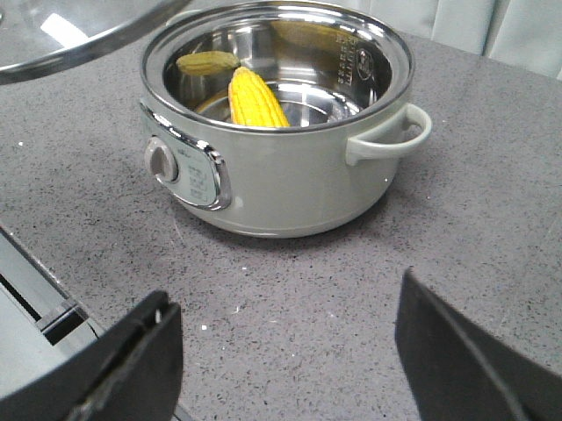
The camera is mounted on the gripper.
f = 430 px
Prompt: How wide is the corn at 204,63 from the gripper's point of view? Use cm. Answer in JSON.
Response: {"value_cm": 2.2}

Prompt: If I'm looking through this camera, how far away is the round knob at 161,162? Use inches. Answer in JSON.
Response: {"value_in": 14.0}

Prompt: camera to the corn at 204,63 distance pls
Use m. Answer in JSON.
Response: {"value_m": 0.446}

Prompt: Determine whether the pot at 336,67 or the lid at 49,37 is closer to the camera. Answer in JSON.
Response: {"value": "lid"}

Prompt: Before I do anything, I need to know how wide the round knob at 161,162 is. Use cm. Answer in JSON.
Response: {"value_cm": 3.4}

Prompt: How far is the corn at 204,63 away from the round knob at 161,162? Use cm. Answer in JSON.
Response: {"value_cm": 14.4}

